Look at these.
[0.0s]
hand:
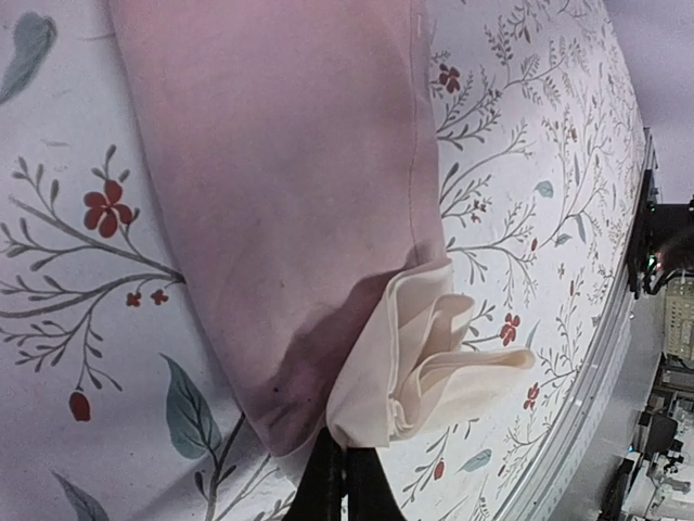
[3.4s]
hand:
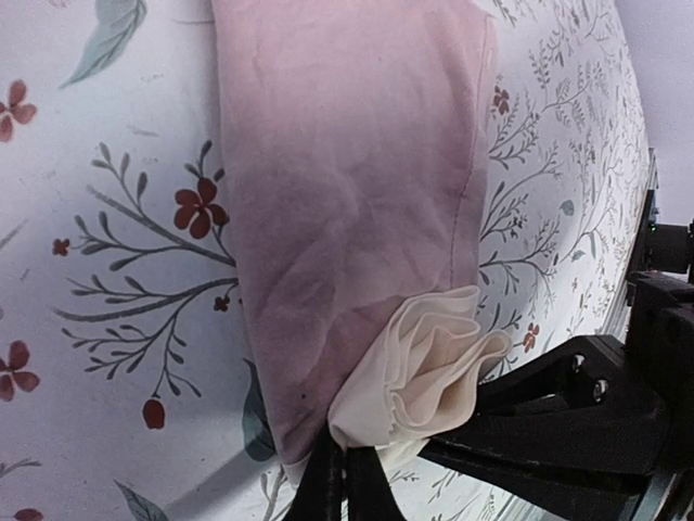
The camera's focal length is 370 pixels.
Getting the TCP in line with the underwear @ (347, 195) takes 0 cm to the right and 6 cm up.
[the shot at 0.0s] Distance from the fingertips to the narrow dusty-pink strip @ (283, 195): 7 cm.
